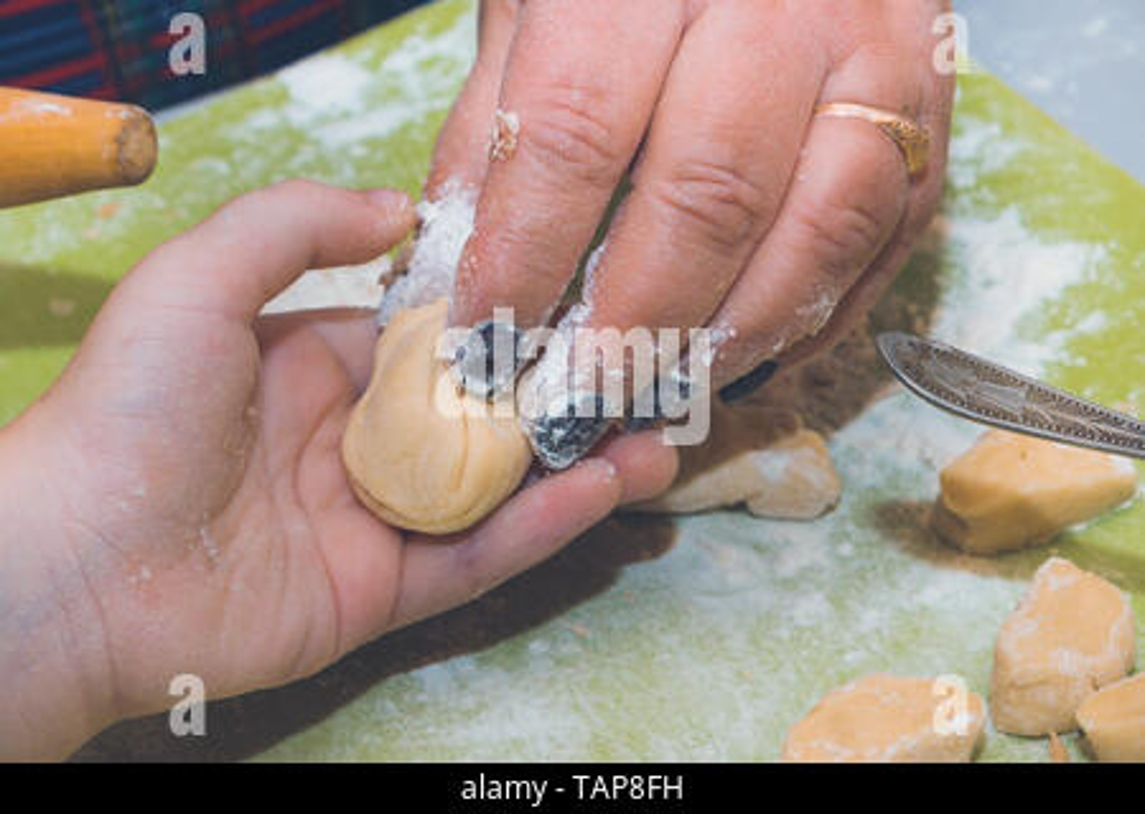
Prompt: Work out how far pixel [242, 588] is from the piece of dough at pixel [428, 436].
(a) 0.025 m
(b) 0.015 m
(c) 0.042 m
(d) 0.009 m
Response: c

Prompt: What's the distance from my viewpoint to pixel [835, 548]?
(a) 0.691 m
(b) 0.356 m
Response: b

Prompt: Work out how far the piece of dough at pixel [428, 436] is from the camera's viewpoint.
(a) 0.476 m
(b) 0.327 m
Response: b

